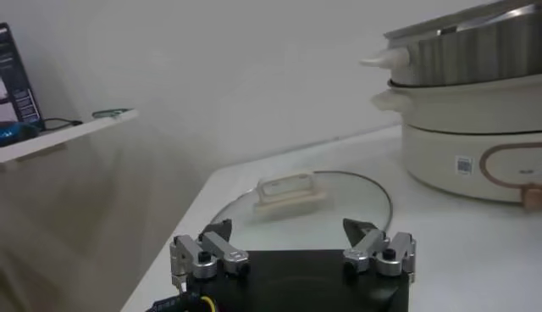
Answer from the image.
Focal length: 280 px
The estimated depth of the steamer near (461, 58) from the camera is 29.2 centimeters.
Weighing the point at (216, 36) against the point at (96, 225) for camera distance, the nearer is the point at (216, 36).
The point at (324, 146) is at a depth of 70.5 centimeters.
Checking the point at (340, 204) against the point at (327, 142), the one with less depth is the point at (340, 204).
